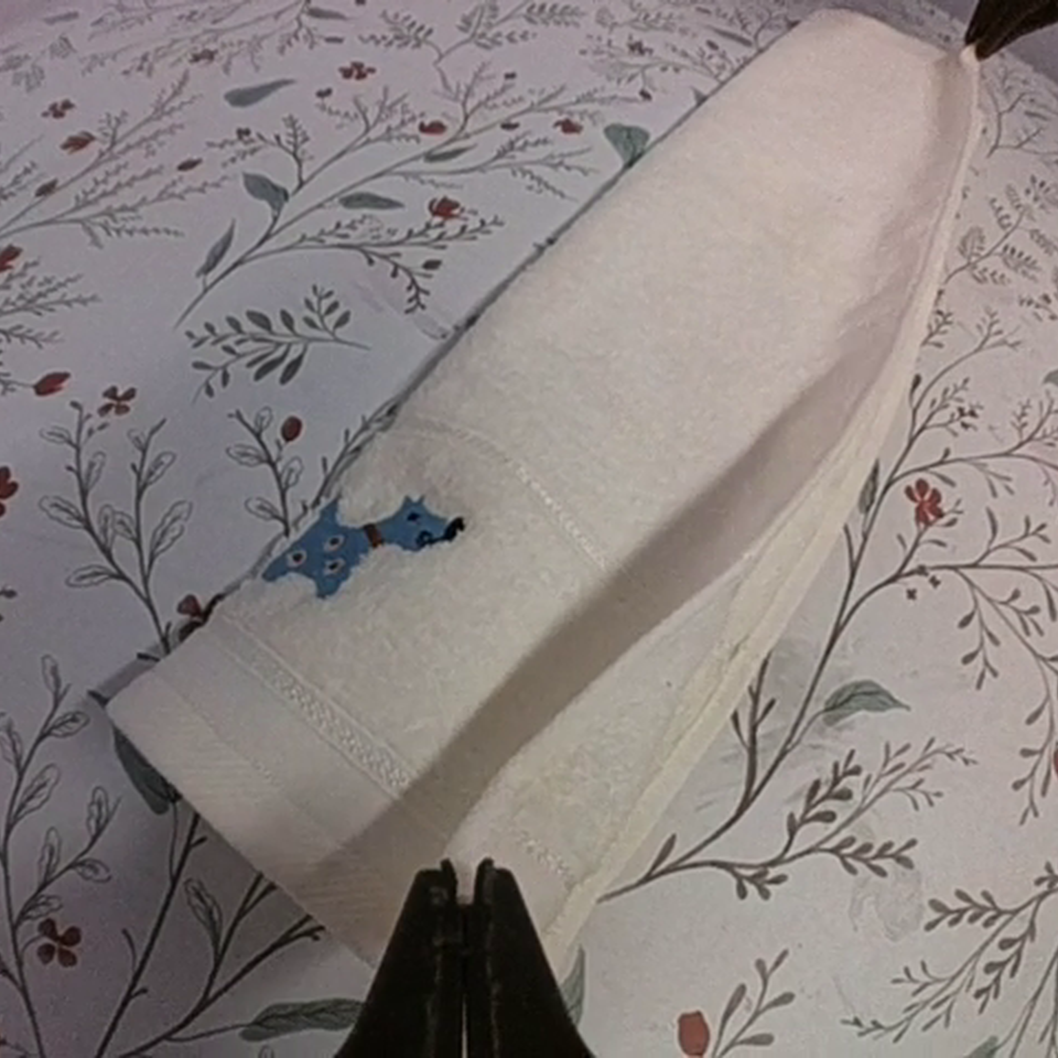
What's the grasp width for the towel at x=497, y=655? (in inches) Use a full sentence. The estimated width of the towel at x=497, y=655 is 4.5 inches.
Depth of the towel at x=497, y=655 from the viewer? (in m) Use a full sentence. The estimated depth of the towel at x=497, y=655 from the camera is 0.161 metres.
